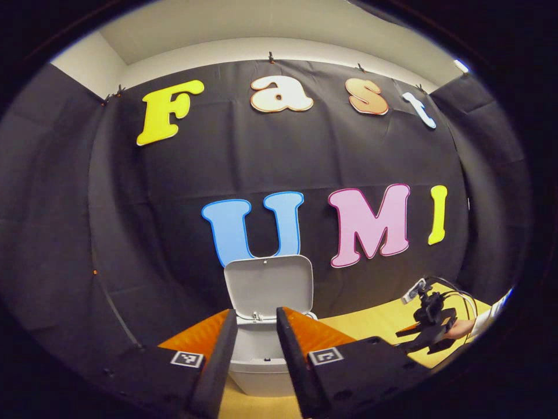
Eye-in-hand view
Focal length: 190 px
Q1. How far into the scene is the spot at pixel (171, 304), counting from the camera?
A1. 60.1 centimetres

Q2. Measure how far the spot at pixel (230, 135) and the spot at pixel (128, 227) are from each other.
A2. 55.6 centimetres

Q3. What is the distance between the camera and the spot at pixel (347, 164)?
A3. 62.7 centimetres

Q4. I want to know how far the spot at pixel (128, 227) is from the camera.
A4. 53.4 centimetres

